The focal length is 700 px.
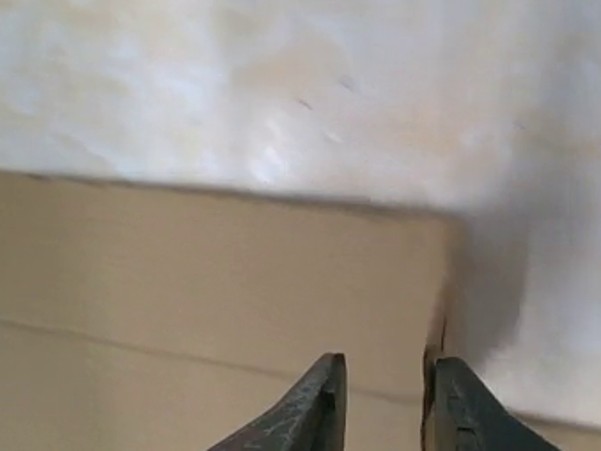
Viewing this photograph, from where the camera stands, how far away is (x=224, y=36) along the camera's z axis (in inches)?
8.23

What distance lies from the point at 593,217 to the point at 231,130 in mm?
108

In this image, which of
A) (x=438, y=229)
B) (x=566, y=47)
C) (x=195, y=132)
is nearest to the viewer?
(x=566, y=47)

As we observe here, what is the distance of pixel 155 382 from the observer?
25.7 centimetres

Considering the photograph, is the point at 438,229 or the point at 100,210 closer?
the point at 438,229

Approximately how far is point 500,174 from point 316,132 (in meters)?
0.054

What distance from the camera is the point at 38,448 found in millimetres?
298

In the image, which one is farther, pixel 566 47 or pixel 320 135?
pixel 320 135

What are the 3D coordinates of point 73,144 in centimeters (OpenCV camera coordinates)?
(-7.4, -2.6, 24.4)

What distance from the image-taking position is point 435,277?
198 mm

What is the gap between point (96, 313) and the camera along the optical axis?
260mm

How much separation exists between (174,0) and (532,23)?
0.104 metres

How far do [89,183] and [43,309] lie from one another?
0.191ft

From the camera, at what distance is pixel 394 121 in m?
0.192

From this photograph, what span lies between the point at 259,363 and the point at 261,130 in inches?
3.01

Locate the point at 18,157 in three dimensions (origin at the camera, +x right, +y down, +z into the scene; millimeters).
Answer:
(-96, -23, 257)

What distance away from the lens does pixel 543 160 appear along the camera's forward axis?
0.176m

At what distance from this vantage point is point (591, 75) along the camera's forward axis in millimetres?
166

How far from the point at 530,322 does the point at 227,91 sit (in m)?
0.111

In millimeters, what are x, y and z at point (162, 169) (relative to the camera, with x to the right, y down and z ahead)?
(-43, -17, 231)

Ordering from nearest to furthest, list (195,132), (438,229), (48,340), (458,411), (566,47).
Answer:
(458,411)
(566,47)
(438,229)
(195,132)
(48,340)

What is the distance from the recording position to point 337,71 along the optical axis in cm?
19.6
